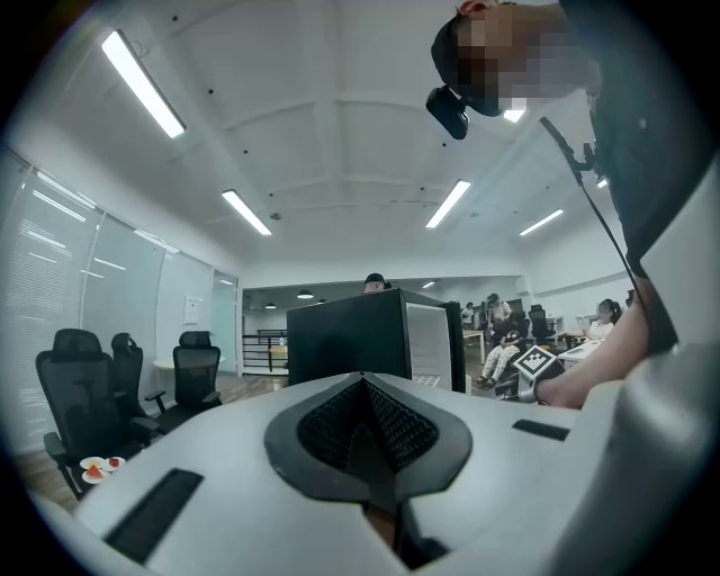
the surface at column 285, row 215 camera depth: 3.54 m
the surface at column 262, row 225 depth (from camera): 2.55 m
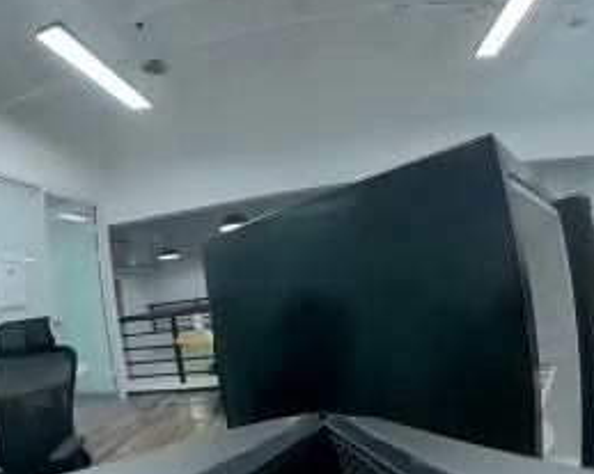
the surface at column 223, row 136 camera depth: 3.85 m
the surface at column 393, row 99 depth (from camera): 3.62 m
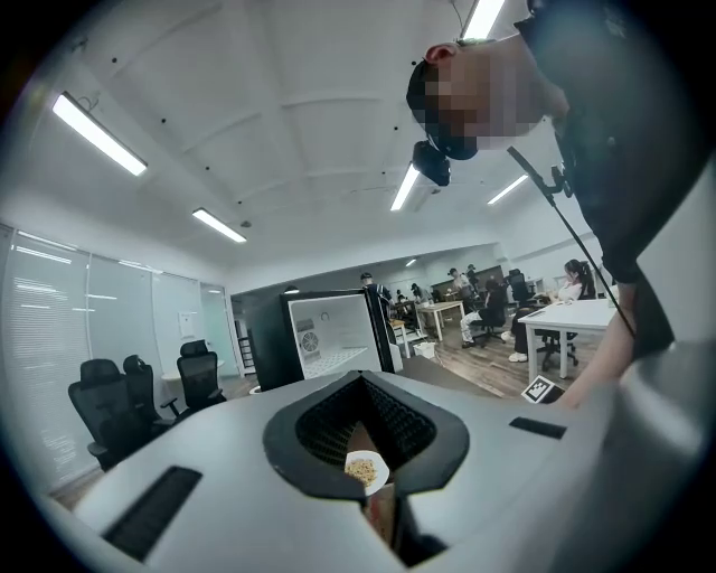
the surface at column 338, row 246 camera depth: 3.94 m
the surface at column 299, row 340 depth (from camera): 0.67 m
